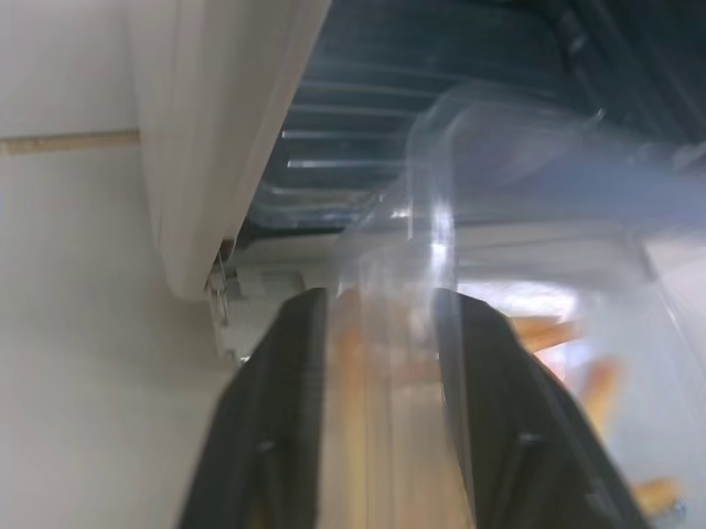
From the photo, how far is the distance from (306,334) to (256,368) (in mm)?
11

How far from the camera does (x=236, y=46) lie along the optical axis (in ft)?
0.207

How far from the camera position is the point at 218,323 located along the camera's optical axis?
0.139 metres

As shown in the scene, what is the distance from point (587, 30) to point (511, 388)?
0.306 metres

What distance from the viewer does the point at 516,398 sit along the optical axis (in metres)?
0.067

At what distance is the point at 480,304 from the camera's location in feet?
0.279

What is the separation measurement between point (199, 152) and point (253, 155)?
12 mm

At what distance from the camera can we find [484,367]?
0.237 ft

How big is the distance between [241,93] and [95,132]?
153 millimetres

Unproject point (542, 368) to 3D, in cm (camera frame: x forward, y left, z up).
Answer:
(7.2, -3.1, -1.7)

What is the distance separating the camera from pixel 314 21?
6.2 centimetres

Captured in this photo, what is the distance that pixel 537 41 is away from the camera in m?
0.283

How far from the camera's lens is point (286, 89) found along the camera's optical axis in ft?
0.230

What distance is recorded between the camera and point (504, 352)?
0.074 meters

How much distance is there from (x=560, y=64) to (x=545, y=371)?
0.926 ft

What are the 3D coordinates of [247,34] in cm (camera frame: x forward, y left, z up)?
(6.1, 1.5, 3.3)

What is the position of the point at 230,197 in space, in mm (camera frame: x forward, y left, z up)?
(91, 26, 14)
